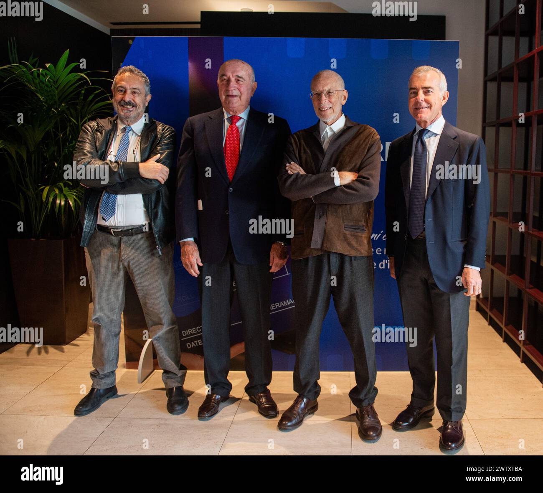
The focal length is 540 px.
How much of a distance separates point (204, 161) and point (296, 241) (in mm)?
674

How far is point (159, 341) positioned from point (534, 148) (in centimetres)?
286

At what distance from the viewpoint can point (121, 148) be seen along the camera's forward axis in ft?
10.2

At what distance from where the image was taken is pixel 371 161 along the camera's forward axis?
274cm

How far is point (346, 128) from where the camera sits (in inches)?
112

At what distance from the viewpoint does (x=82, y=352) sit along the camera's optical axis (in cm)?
424

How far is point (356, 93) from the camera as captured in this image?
351 centimetres

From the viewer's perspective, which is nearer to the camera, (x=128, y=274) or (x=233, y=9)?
(x=128, y=274)

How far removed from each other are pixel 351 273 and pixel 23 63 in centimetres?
361

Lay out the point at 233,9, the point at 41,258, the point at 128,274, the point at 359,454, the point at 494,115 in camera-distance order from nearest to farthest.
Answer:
1. the point at 359,454
2. the point at 128,274
3. the point at 41,258
4. the point at 494,115
5. the point at 233,9

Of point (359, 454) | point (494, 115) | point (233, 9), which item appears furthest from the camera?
point (233, 9)

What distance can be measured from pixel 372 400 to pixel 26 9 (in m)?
4.45

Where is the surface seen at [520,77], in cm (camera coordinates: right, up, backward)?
(223, 152, -487)

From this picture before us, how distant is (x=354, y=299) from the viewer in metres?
2.82

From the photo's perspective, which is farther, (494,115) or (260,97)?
(494,115)

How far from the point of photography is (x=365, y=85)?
3496 millimetres

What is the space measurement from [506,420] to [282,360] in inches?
57.6

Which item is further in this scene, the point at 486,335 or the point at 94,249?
the point at 486,335

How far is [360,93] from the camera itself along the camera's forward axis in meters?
3.51

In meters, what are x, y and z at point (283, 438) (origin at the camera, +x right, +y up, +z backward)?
(0.06, -1.00, -2.83)

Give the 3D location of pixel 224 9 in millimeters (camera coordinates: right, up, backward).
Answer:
(-617, 3140, -7203)

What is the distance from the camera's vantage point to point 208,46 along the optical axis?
11.4 ft

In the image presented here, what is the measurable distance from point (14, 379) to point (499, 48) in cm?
479
